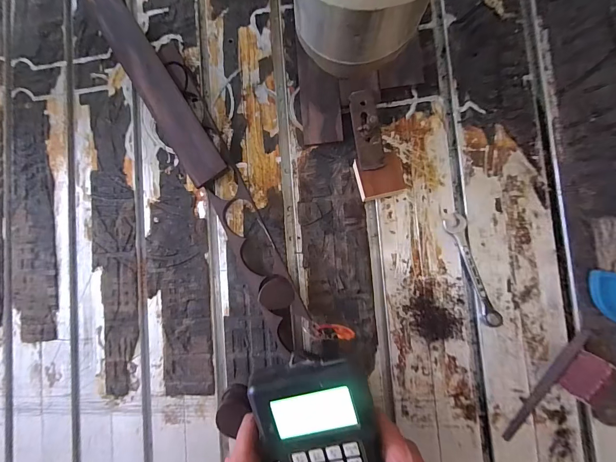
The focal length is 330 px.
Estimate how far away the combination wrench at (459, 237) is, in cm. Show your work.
Edge pixels: (450, 212), (493, 328)
True span across the line of sight ≈ 14.1 cm
Span in the image = √((493 - 450)² + (328 - 212)²) = 124 px
Distance = focal length × true span / span in the image = 330 × 14.1 / 124 = 37.5 cm
